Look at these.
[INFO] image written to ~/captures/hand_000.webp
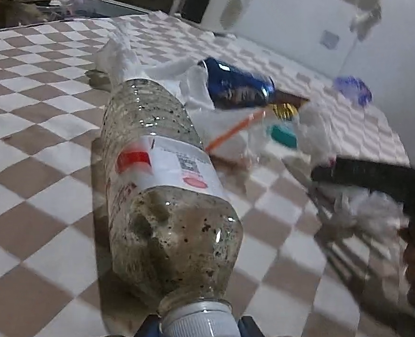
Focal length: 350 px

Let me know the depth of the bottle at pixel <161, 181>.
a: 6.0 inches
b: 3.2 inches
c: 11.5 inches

a

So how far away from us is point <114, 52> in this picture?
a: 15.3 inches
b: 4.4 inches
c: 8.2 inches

a

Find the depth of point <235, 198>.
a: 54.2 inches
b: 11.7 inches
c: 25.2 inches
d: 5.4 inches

b

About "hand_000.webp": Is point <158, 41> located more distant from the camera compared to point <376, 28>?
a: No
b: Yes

a

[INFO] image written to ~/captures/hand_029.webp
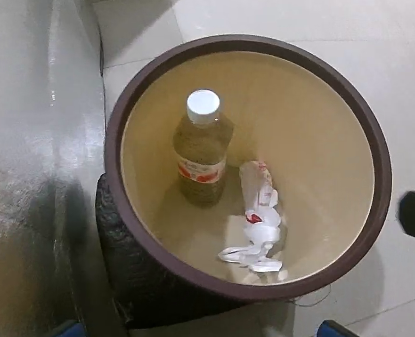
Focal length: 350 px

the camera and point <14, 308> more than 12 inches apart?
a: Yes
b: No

b

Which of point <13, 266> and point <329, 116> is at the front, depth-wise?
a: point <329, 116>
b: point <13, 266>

b

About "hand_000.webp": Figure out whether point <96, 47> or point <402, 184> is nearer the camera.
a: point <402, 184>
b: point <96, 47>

a

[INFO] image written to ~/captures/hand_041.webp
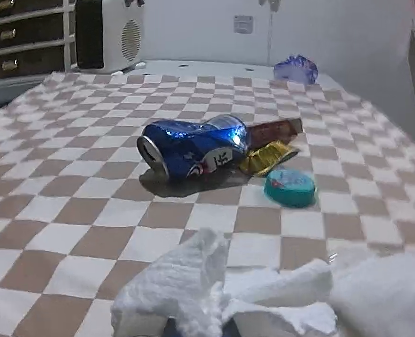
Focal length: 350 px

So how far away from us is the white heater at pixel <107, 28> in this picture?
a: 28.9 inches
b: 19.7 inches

a

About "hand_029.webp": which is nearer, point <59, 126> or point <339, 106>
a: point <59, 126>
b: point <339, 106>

b

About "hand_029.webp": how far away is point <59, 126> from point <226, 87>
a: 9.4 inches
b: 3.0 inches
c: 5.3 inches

a

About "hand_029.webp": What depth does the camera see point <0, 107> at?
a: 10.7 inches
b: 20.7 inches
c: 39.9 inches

a

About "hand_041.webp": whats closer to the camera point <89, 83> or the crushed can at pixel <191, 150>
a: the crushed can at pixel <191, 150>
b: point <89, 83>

a

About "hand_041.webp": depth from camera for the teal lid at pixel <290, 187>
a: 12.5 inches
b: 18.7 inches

a

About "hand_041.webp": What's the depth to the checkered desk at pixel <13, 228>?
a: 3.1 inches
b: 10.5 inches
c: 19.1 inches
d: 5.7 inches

b

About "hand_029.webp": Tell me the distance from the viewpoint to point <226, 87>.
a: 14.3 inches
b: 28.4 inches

a

